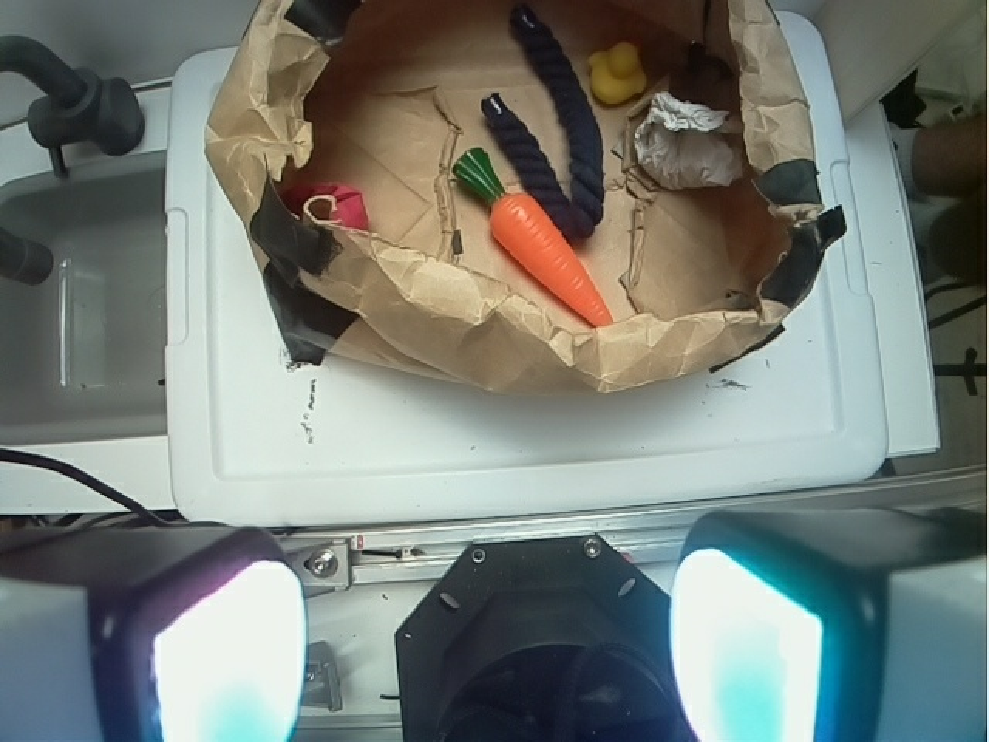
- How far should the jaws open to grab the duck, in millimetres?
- 29 mm
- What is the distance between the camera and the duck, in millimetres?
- 282 mm
